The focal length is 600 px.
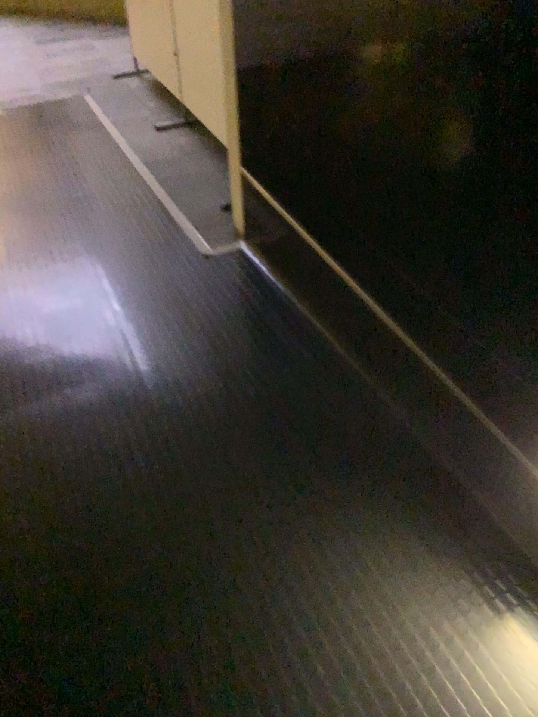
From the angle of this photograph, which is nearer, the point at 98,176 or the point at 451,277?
the point at 451,277

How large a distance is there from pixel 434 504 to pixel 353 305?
63 centimetres

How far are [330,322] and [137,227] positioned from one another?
122 centimetres

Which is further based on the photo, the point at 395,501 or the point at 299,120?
the point at 299,120

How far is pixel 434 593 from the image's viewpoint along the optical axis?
4.30 feet

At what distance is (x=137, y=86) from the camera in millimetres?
4664

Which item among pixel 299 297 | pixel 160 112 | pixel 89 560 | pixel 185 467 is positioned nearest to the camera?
pixel 89 560

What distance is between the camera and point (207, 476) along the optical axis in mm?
1607

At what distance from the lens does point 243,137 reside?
2.25 m

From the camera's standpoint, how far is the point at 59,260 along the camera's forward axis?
2.57m

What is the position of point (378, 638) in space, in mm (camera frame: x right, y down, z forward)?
(228, 594, 1237)

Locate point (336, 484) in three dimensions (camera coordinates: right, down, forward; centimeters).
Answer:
(18, 35, 156)

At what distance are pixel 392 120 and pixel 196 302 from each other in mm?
1122

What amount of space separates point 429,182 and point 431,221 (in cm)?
9

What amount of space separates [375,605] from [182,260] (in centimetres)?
166

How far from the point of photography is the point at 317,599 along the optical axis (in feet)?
4.31

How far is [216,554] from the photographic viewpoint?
4.65ft

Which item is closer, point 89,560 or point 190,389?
point 89,560

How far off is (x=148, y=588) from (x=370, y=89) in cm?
126

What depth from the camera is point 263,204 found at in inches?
89.6

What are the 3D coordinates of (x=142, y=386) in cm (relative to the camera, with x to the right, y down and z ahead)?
(-40, 11, 190)

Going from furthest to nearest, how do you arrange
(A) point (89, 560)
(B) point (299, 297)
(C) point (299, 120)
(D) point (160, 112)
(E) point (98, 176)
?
1. (D) point (160, 112)
2. (E) point (98, 176)
3. (B) point (299, 297)
4. (C) point (299, 120)
5. (A) point (89, 560)

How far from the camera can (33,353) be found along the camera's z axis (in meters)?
2.04
